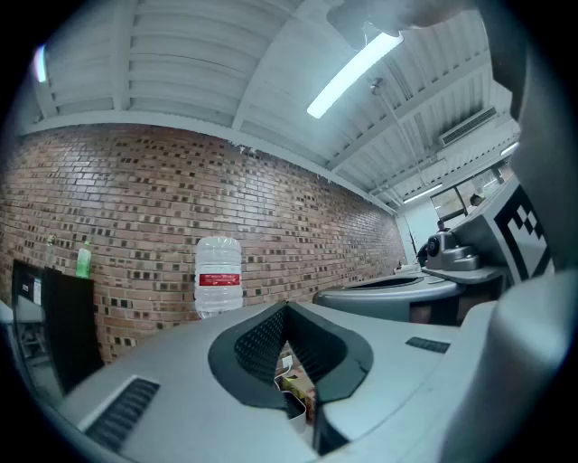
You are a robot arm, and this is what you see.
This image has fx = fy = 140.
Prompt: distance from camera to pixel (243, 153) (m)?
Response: 1.46 m

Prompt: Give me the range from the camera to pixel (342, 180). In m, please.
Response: 2.48 m

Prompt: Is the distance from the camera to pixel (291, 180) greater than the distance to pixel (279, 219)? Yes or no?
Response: yes

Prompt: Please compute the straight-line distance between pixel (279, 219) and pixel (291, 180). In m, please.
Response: 0.68 m

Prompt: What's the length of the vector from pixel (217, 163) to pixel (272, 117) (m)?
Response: 0.90 m

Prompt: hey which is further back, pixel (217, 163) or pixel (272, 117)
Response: pixel (272, 117)

